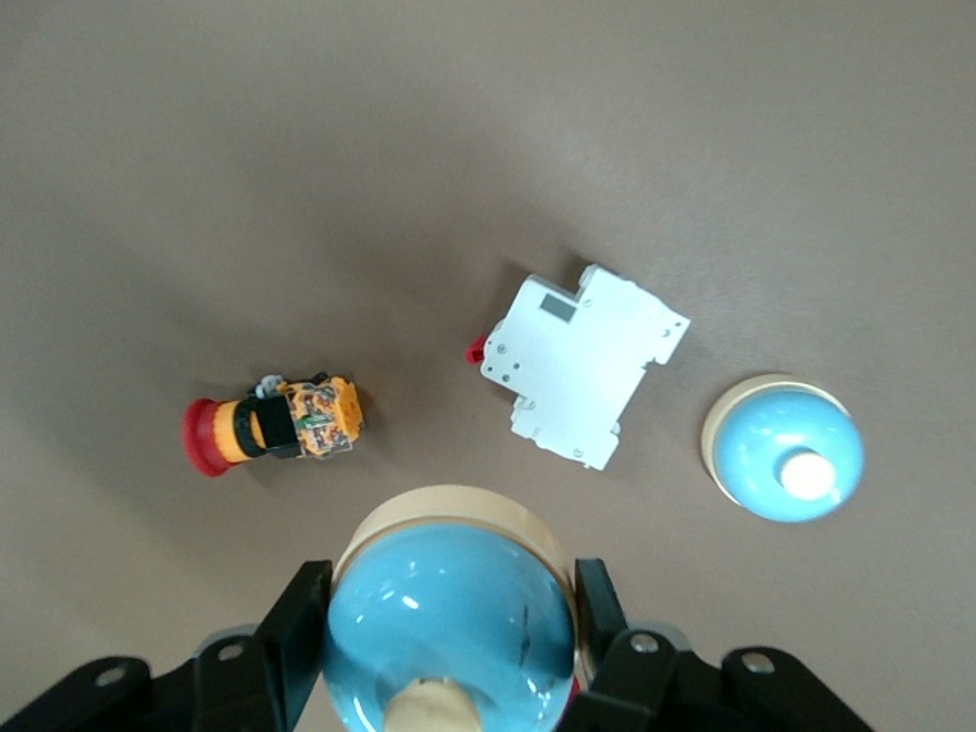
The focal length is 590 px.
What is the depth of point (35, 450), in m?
0.320
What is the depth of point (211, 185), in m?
0.276
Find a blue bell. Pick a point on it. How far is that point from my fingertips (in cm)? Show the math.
Where the fingertips would meet: at (452, 583), depth ≈ 16.4 cm
Blue bell: at (452, 616), depth ≈ 11.7 cm
Ahead = object depth - fingertip depth = 11.7 - 16.4 = -4.7 cm
Right of the fingertips ≈ 0.3 cm
Down from the fingertips ≈ -1.0 cm
Distance = √(ahead² + right² + down²) = √((-4.7)² + 0.3² + (-1.0)²) = 4.8 cm
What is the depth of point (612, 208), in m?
0.259
